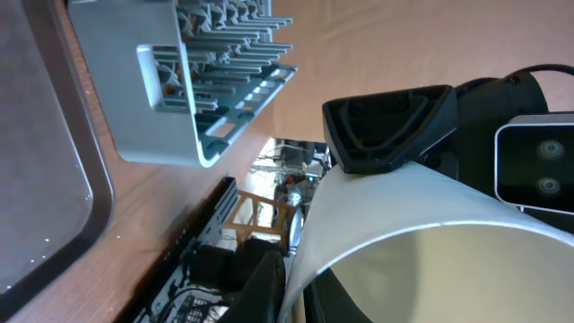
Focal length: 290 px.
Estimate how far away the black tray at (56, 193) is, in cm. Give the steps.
Real size ≈ 22.6 cm
Edges: (56, 18), (56, 277)
Size in pixels = 277 − 18 = 259 px
Distance = focal length × real size / size in pixels = 290 × 22.6 / 259 = 25.3 cm
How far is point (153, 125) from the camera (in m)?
0.296
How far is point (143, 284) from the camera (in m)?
0.394
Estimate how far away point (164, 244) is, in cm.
43.1
